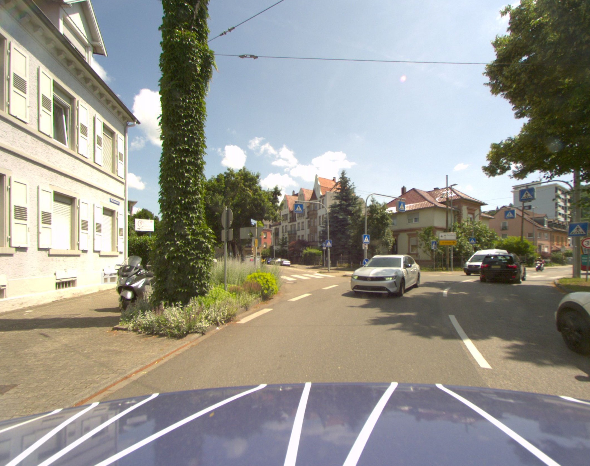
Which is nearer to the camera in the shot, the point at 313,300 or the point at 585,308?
the point at 585,308

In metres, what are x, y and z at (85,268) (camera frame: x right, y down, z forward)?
(-7.94, 1.38, 10.08)

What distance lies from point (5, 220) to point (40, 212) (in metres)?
1.11

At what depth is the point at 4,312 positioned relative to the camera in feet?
22.5

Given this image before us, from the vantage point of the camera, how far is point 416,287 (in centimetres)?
1090

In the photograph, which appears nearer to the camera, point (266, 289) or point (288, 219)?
point (266, 289)

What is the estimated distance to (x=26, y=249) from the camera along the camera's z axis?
7658 millimetres

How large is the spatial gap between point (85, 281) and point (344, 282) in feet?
37.0

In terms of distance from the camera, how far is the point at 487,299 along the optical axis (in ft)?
27.0

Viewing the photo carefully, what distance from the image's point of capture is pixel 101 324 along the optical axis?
20.3 feet

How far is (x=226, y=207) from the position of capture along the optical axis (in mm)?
26053

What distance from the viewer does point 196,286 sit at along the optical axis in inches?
226

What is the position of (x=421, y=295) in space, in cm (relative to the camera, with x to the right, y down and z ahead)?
(480, 234, 913)

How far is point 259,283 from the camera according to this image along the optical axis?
28.2 ft

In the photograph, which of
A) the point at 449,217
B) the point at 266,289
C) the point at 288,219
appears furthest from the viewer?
the point at 288,219

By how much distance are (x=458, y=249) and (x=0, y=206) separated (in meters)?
33.1

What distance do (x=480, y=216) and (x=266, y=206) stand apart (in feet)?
95.3

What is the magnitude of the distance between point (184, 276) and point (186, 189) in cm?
193

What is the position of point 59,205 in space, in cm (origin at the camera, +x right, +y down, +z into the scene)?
(-797, -91, 928)

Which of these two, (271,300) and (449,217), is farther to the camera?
(449,217)

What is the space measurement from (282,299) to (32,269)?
748cm

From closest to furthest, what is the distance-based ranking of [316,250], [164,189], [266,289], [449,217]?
[164,189], [266,289], [449,217], [316,250]

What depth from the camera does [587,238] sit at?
12.7 metres
